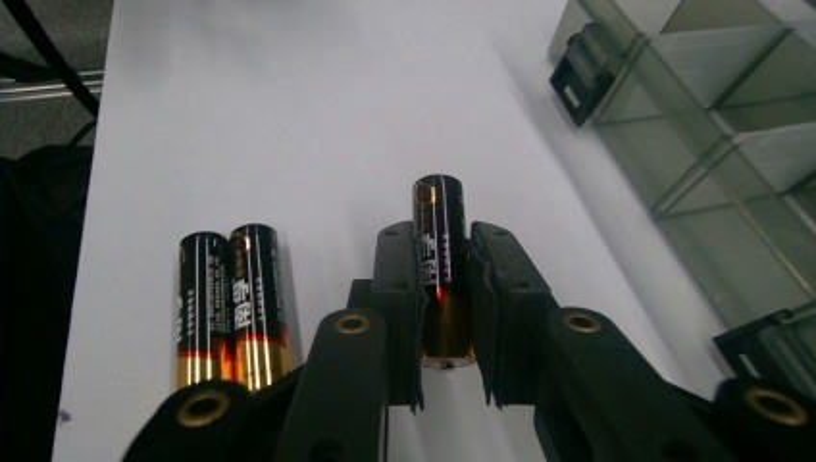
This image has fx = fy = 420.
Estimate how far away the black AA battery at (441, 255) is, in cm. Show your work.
Actual span: about 4.8 cm
Edge pixels: (436, 175), (449, 367)
Apparent span = sqrt((449 - 436)^2 + (367 - 175)^2) = 192 px
Depth = focal length * actual span / apparent span = 420 * 4.8 / 192 = 10.5 cm
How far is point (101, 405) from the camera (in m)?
0.109
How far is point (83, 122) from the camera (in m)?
0.975
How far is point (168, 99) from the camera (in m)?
0.168
